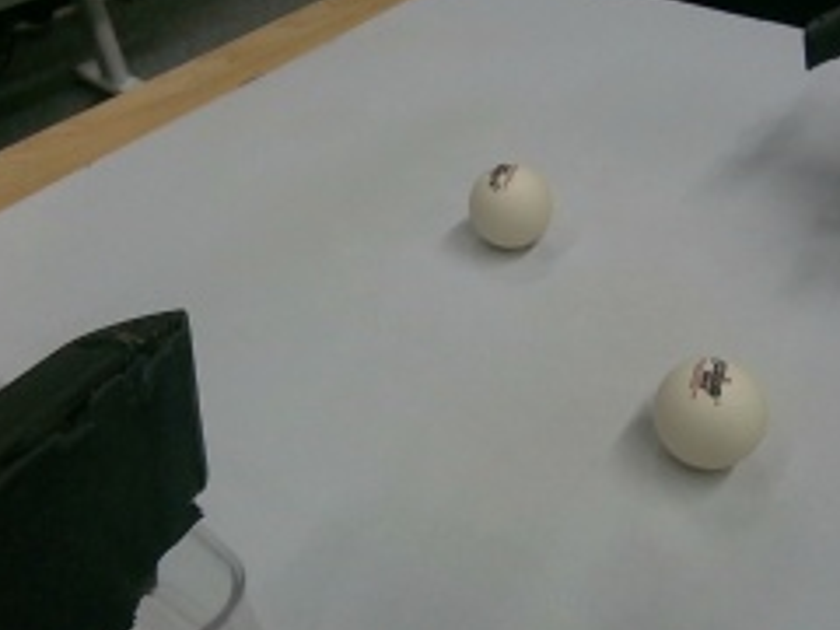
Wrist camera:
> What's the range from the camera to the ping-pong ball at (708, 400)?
0.26 m
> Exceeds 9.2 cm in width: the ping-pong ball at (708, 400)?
no
